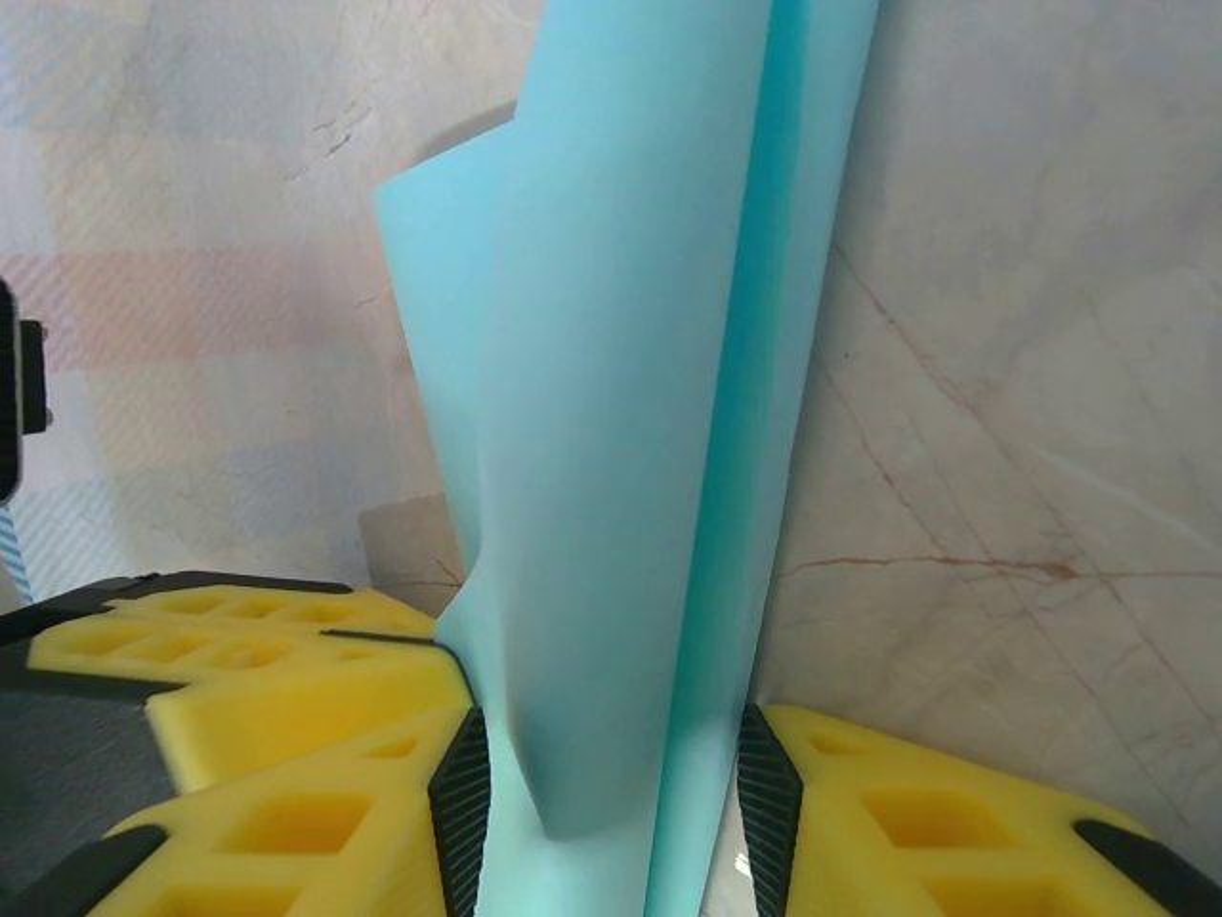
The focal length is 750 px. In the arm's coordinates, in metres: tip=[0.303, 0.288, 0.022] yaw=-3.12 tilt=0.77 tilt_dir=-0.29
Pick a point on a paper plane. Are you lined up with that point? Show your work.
Paper plane: at (611, 383)
Going straight down, the gripper lands at: (628, 734)
Error right in the picture: about 0.002 m
Error up in the picture: about 0.046 m
Picture right, in the arm's axes = (cos(yaw), sin(yaw)) = (cos(-3.12), sin(-3.12)) = (-1.000, -0.022)
Picture up, in the arm's axes = (-sin(yaw), cos(yaw)) = (0.022, -1.000)
Move = error right * picture right + error up * picture up = 0.002 * (-1.000, -0.022) + 0.046 * (0.022, -1.000) = (-0.001, -0.046) m
New position = tip + move = (0.303, 0.288) + (-0.001, -0.046) = (0.302, 0.242) m
Length of the move = sqrt((-0.001)^2 + (-0.046)^2) = 0.046 m
Lined up (within 0.02 m)? 0.046 >= 0.02, so no
